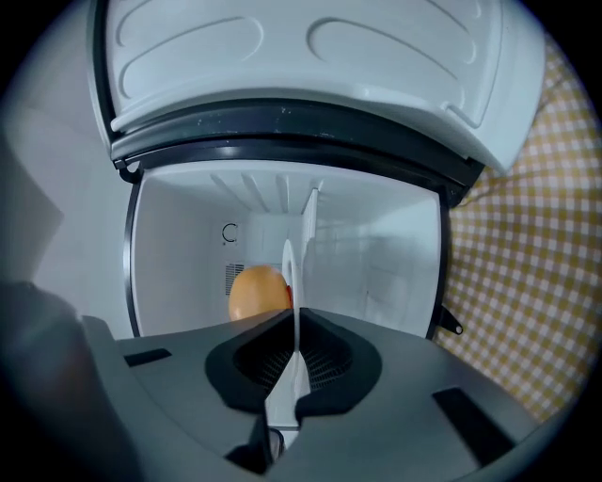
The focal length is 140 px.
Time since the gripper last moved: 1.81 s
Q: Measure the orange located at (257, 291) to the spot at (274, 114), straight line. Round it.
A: 15 cm
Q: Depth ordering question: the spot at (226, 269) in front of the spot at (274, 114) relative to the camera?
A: No
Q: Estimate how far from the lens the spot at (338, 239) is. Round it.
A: 35 cm
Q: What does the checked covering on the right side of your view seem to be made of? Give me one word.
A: Fabric
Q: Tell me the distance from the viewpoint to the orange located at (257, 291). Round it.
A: 12 cm
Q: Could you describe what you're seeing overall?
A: I'm looking down into an open white container with a dark rim and its lid or door swung back. A rounded orange item sits inside, and a thin white piece stands upright in the middle of the view. My gripper fills the bottom of the view, and a yellow and white checked cloth lies on the right.
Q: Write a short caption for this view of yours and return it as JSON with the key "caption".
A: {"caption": "A gripper reaching over an open white container with a rounded orange item inside"}
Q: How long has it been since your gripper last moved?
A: It has been 1.81 s since my gripper last moved.
